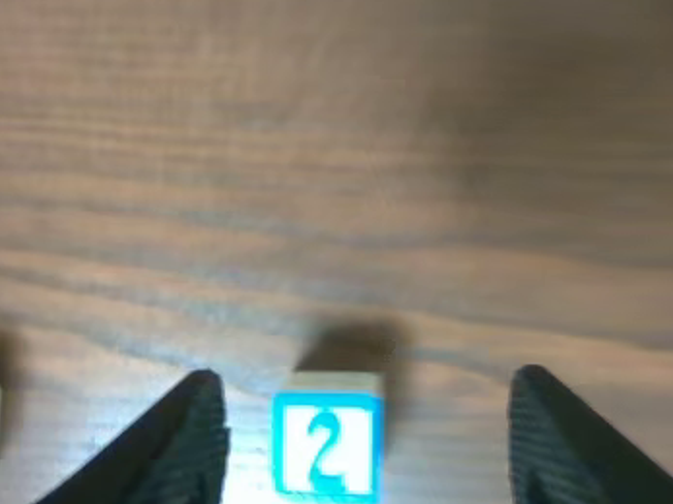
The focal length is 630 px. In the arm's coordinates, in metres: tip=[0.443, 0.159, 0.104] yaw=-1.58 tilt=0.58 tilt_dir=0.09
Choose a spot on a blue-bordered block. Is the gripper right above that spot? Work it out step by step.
Blue-bordered block: pixel (328, 408)
Spot straight below the gripper: (381, 344)
Error right in the image: about -0.014 m
Error up in the image: about -0.014 m
Image right, in the arm's axes = (cos(yaw), sin(yaw)) = (cos(-1.58), sin(-1.58)) = (-0.009, -1.000)
Image up, in the arm's axes = (-sin(yaw), cos(yaw)) = (1.000, -0.009)
Move = error right * image right + error up * image up = -0.014 * (-0.009, -1.000) + (-0.014) * (1.000, -0.009) = (-0.014, 0.014) m
New position = tip + move = (0.443, 0.159) + (-0.014, 0.014) = (0.429, 0.173) m
Distance to move = sqrt((-0.014)^2 + 0.014^2) = 0.01980 m
Lined up (within 0.02 m)? 0.01980 < 0.02, so yes
